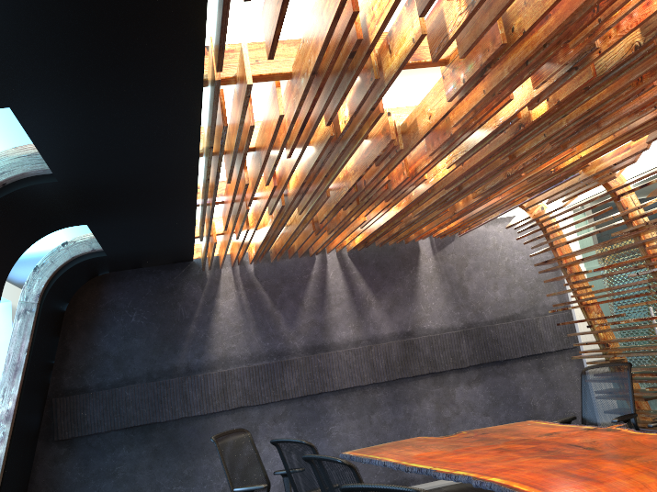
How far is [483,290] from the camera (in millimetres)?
10569

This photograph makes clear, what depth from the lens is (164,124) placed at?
4.29 m

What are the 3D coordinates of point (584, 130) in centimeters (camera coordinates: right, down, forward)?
(184, -82, 567)

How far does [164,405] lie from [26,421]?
1.65m

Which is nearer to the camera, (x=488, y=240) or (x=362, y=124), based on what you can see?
(x=362, y=124)

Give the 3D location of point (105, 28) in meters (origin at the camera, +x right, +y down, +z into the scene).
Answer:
(-0.85, -0.82, 3.00)

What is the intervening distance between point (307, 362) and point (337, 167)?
4929 mm

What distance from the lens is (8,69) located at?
128 inches

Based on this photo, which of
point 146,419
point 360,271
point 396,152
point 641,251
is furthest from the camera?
point 360,271

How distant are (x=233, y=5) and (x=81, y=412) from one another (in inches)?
262

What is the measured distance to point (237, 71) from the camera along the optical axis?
151 inches

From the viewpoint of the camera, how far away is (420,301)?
34.2 feet

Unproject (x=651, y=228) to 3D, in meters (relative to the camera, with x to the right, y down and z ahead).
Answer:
(2.77, -0.15, 6.88)

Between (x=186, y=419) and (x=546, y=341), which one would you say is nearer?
(x=186, y=419)

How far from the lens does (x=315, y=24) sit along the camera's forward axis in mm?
3233

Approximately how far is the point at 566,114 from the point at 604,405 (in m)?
3.60

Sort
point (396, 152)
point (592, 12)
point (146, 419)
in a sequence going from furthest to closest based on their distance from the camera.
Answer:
point (146, 419), point (396, 152), point (592, 12)

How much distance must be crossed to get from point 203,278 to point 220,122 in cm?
596

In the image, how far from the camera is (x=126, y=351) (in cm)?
974

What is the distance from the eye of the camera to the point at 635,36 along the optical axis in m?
3.85

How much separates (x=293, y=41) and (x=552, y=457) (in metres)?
3.41

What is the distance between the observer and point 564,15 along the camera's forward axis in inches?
129

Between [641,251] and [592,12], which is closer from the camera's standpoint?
[592,12]
